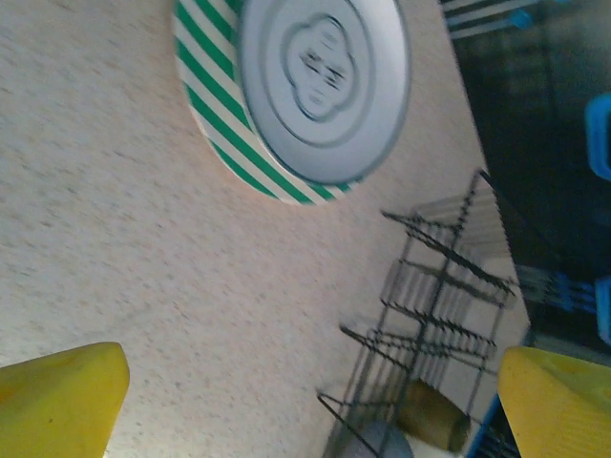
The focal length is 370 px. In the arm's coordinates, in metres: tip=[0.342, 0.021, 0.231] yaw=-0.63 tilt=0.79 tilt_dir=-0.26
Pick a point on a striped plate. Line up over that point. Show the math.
Striped plate: pixel (204, 23)
Spot straight below the gripper: (93, 227)
Error right in the image ≈ 0.078 m
Error up in the image ≈ 0.137 m
Image right, in the arm's axes = (cos(yaw), sin(yaw)) = (cos(-0.63), sin(-0.63)) = (0.808, -0.589)
Image up, in the arm's axes = (-sin(yaw), cos(yaw)) = (0.589, 0.808)
Move = error right × image right + error up × image up = 0.078 × (0.808, -0.589) + 0.137 × (0.589, 0.808) = (0.144, 0.065) m
Target = tip + move = (0.342, 0.021) + (0.144, 0.065) = (0.486, 0.086) m
Length of the move = √(0.144² + 0.065²) = 0.158 m
Lined up to begin with (within 0.02 m)? 0.158 ≥ 0.02, so no
